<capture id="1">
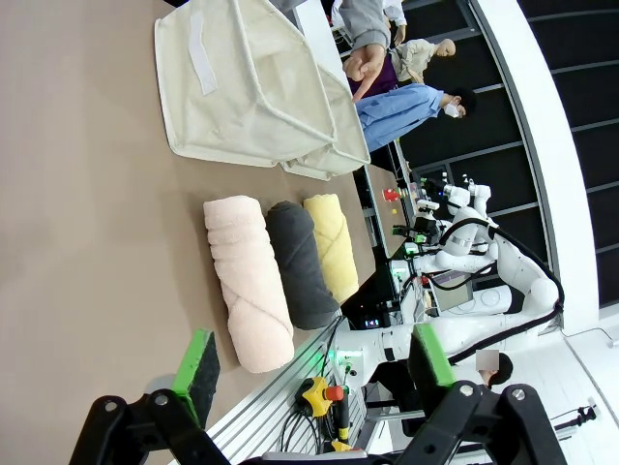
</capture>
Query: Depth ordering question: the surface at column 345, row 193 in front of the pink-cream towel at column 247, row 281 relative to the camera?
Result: nope
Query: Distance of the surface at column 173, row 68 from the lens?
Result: approximately 390 mm
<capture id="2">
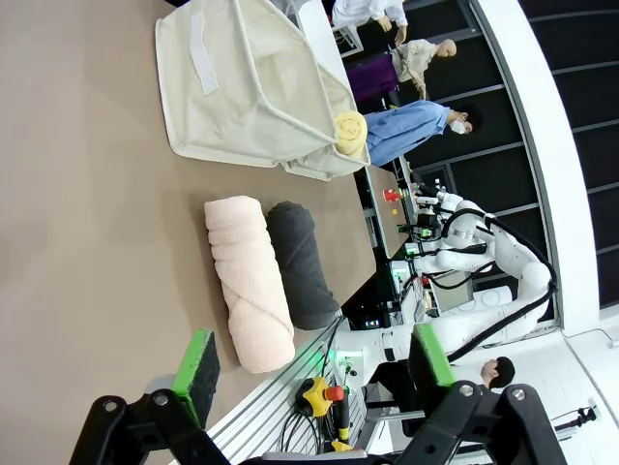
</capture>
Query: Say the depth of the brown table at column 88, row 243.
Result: approximately 272 mm
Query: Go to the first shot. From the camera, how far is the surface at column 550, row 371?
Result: approximately 2974 mm
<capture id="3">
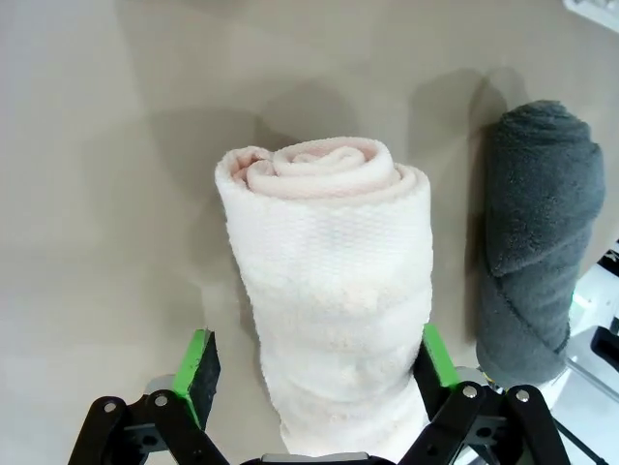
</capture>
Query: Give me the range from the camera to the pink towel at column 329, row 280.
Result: approximately 94 mm
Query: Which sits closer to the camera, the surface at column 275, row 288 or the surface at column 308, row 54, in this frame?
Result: the surface at column 275, row 288
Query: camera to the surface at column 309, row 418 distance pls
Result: approximately 126 mm
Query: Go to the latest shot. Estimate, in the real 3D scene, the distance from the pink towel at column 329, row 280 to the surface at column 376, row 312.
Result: approximately 19 mm
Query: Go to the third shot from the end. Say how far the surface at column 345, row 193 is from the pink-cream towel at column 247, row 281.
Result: approximately 728 mm
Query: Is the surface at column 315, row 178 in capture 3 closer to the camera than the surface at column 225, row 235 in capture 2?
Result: yep
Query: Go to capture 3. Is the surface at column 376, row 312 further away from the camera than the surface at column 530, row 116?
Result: nope
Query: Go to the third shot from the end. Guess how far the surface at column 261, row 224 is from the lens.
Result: approximately 433 mm
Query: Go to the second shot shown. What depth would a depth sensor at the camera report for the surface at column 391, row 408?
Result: approximately 2541 mm
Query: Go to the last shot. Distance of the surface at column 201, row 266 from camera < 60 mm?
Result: nope
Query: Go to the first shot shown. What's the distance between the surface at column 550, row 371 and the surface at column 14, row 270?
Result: approximately 4215 mm
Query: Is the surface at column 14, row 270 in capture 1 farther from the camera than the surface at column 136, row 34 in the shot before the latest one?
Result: nope
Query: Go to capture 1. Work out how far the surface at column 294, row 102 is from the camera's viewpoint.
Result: approximately 628 mm
